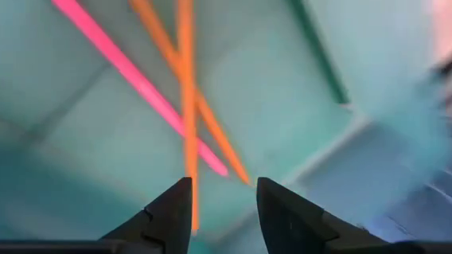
Input: Lateral offset, tool tip to the orange pencil seen at [215, 130]? Use a full sentence.
Output: The side-to-side move that centers the gripper on the orange pencil seen at [215, 130] is 0.4 cm left.
Input: Please report the distance between the lens and the orange pencil seen at [215, 130]. Use a full sentence.
Output: From the viewpoint of this photo, the orange pencil seen at [215, 130] is 17.9 cm away.
